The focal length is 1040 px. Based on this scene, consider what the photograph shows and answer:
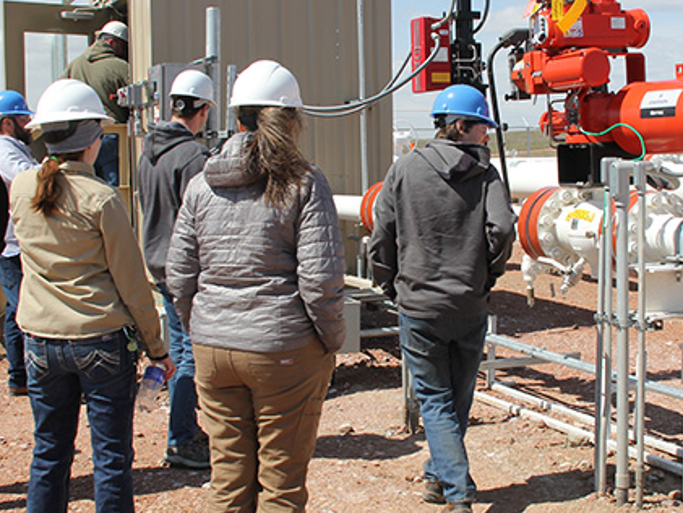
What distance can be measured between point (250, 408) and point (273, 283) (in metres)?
0.41

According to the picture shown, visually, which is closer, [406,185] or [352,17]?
[406,185]

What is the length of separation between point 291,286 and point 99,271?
875mm

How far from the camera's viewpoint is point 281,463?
329 cm

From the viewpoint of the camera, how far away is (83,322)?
12.1 ft

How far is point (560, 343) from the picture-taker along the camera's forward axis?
835cm

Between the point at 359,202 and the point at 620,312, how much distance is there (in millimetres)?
3041

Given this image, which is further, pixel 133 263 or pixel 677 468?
pixel 677 468

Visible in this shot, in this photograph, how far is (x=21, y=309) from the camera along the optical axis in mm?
3810

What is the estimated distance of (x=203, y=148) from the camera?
5005mm

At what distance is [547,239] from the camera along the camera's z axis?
519 centimetres

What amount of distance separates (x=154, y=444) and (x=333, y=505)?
1426mm

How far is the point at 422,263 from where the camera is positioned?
176 inches

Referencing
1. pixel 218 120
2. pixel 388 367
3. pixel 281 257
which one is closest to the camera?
pixel 281 257

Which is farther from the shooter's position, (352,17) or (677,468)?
(352,17)

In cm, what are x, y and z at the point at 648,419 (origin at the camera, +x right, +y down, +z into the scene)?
(178, 95, 589)

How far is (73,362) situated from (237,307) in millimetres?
778

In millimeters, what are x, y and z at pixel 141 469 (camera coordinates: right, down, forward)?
(-982, 1058, 5265)

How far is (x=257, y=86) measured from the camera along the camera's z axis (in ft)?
11.0

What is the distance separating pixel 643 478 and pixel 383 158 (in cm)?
431

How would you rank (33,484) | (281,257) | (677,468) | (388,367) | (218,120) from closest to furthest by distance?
(281,257) < (33,484) < (677,468) < (218,120) < (388,367)

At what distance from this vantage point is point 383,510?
4.60 m

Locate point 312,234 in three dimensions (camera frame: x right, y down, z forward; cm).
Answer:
(-9, -7, 322)
